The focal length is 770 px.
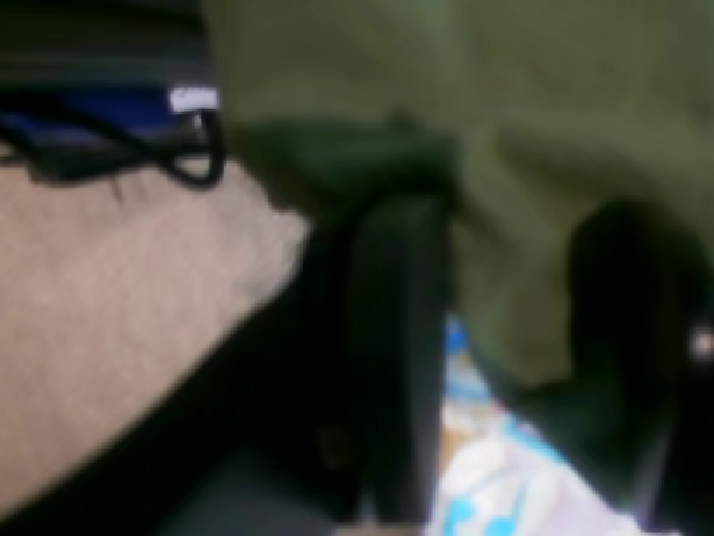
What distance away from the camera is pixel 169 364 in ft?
3.125

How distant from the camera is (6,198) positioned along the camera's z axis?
94.1 centimetres

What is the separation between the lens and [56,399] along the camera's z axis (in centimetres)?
98.8

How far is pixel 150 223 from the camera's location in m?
0.918

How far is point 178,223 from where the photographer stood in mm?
912

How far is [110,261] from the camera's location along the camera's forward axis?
93.6cm

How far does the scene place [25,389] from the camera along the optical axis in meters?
0.992

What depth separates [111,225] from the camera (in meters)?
0.926

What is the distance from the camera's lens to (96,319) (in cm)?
95.5
